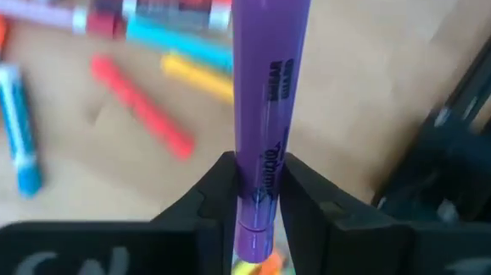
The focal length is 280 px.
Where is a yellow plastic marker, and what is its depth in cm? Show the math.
Pixel: (179, 68)
Edge pixels: (195, 85), (203, 66)
Size in pixels = √((203 − 195)² + (85 − 66)²) = 21 px
Real size ≈ 2.0 cm
Distance from the camera = focal length × real size ÷ size in pixels = 280 × 2.0 ÷ 21 = 26.7 cm
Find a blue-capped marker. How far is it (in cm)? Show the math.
Pixel: (9, 85)
Edge pixels: (5, 64), (30, 195)
Size in pixels = √((30 − 5)² + (195 − 64)²) = 133 px
Real size ≈ 12.1 cm
Distance from the camera = focal length × real size ÷ size in pixels = 280 × 12.1 ÷ 133 = 25.5 cm
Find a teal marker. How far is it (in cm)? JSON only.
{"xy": [213, 54], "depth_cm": 25.4}
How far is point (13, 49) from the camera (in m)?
0.240
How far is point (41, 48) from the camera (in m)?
0.242
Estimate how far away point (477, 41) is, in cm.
27.8
